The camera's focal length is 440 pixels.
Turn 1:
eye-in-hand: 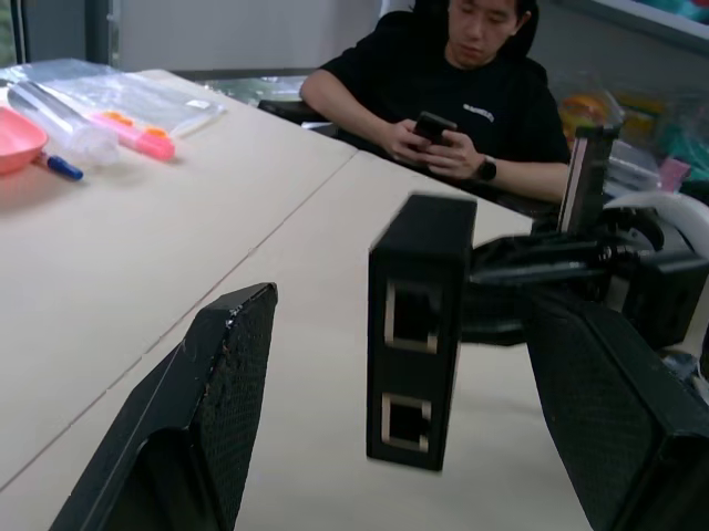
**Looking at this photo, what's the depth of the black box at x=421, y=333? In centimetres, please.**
Approx. 9.7 centimetres.

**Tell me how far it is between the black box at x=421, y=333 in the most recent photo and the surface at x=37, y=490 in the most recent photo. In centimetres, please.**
Approx. 21.5 centimetres.

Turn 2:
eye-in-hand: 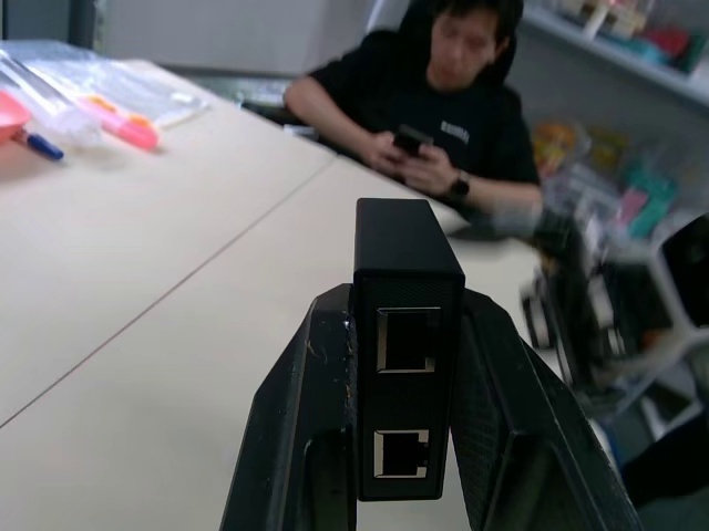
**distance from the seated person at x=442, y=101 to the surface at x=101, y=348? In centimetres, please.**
Approx. 97.2 centimetres.

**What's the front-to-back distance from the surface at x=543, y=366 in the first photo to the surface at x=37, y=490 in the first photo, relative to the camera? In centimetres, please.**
Approx. 11.5 centimetres.

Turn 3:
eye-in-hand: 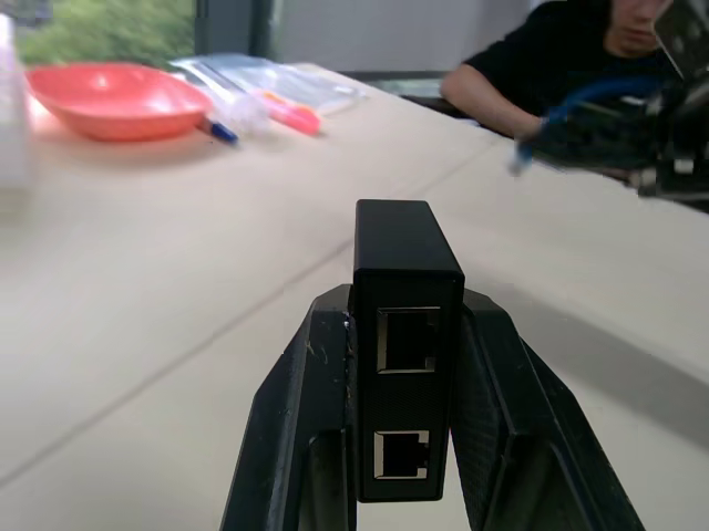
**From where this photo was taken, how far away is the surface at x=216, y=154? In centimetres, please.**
Approx. 43.0 centimetres.

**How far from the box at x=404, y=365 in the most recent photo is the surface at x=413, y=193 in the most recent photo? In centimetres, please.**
Approx. 37.7 centimetres.

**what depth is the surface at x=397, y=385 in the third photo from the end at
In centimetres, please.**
Approx. 10.3 centimetres.

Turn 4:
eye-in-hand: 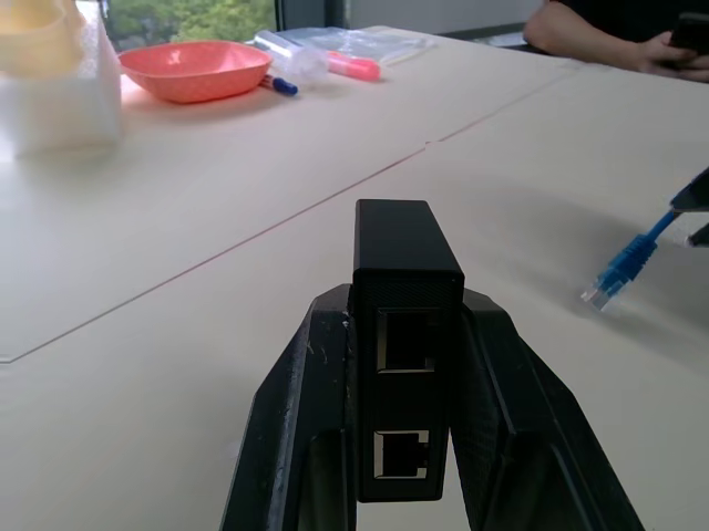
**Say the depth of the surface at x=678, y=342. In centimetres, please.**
Approx. 19.5 centimetres.

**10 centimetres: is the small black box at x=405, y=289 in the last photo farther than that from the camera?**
No.

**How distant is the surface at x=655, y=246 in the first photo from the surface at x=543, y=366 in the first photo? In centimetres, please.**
Approx. 9.2 centimetres.

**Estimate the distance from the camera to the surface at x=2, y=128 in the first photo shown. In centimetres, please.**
Approx. 42.1 centimetres.

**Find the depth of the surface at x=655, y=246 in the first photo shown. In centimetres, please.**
Approx. 14.7 centimetres.

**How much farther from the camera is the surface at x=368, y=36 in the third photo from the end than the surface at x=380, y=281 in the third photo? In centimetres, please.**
96.3 centimetres.

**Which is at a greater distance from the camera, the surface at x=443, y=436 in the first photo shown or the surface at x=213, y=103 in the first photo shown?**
The surface at x=213, y=103 in the first photo shown.

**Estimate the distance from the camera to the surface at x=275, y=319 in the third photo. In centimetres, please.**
Approx. 25.9 centimetres.

